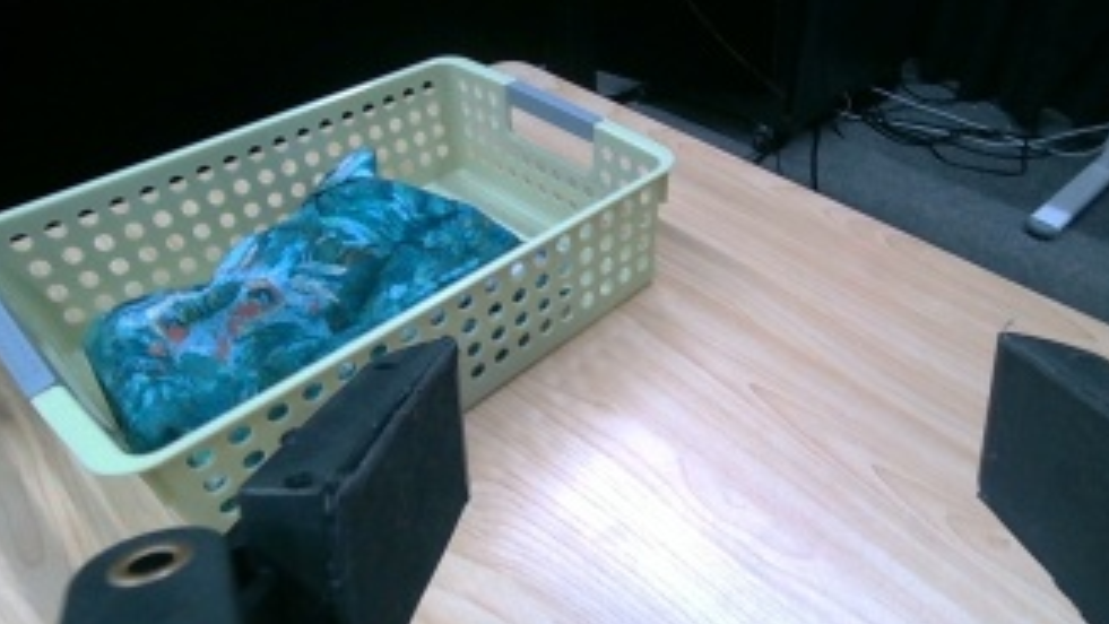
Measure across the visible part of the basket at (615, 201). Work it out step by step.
Physical size ≈ 28.8 cm
Edges: (30, 399), (669, 171)
Size in the image = √((669 - 30)² + (399 - 171)²) = 678 px
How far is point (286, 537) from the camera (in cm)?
6.4
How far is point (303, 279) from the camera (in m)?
0.361
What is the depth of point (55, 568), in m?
0.310
